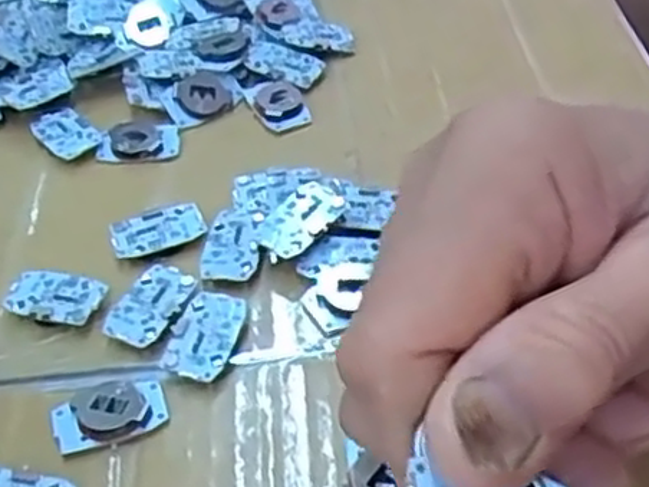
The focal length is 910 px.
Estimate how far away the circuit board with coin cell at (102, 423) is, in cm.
24.3
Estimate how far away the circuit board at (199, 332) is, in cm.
25.7
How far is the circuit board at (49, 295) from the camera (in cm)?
27.4
